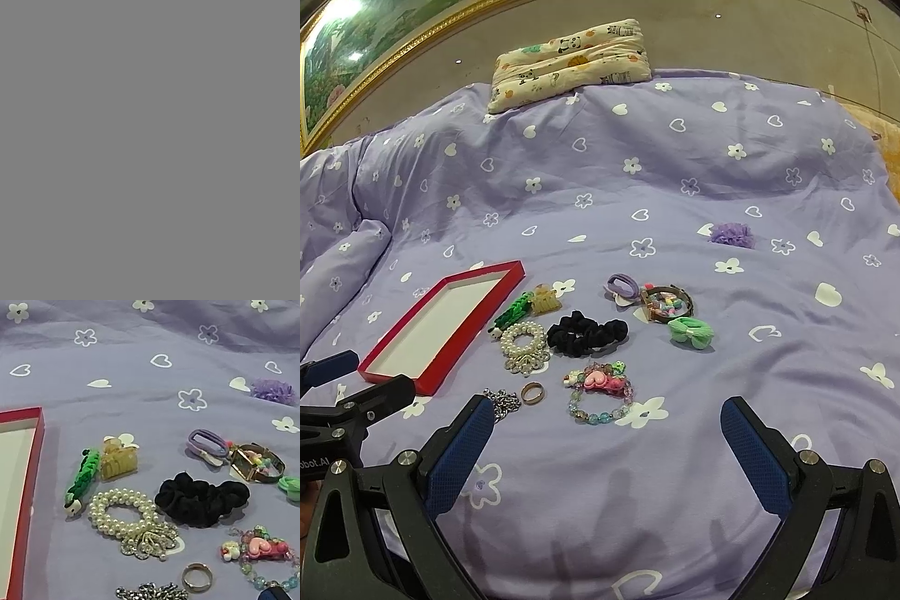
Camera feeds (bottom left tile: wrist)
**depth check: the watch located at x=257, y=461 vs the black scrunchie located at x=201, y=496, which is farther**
the watch

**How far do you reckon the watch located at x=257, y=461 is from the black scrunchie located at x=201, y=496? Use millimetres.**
109 mm

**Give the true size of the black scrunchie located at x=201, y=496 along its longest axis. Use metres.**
0.080 m

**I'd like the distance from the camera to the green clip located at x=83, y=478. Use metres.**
0.306 m

